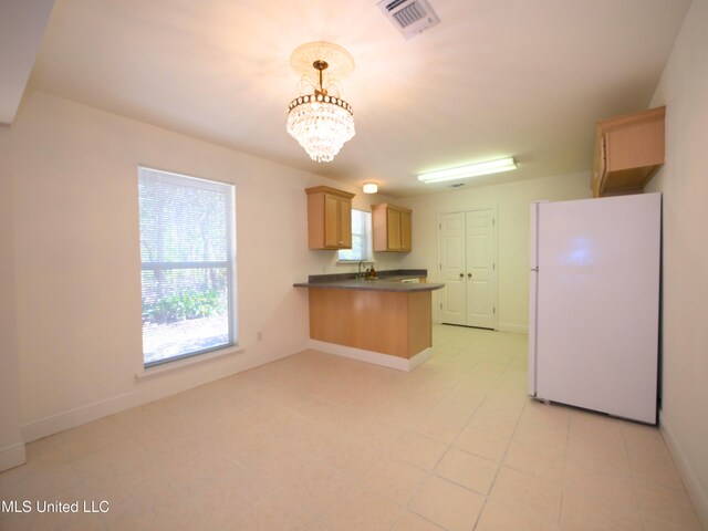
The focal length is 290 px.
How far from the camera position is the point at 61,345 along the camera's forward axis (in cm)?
224

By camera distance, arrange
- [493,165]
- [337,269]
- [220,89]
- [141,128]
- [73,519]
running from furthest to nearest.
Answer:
[337,269] → [493,165] → [141,128] → [220,89] → [73,519]

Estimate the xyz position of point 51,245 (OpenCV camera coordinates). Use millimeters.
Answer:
(-2302, -156, 2201)

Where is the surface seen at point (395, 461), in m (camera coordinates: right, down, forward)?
(0.26, 1.24, 1.83)

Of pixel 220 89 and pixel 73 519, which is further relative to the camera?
pixel 220 89

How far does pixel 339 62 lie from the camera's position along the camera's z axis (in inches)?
72.4

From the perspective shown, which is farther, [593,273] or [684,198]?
[593,273]

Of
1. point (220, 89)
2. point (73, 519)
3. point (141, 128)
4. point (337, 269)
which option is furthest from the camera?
point (337, 269)

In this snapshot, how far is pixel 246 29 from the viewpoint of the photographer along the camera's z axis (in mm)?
1604

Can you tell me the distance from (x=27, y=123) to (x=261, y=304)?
2497 millimetres

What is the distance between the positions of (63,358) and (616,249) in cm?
437

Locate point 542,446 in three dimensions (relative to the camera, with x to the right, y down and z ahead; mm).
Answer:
(1280, 1227, 1963)

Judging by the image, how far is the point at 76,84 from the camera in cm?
208

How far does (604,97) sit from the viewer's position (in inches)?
92.9

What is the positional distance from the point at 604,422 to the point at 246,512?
2614mm

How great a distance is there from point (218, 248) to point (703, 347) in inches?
149

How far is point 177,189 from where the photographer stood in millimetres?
2932

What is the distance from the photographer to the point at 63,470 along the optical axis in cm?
181

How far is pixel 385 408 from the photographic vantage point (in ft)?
8.21

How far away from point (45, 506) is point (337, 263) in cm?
382

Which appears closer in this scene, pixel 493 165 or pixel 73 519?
pixel 73 519

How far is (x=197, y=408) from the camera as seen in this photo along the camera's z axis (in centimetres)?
256

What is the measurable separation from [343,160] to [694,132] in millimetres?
3084
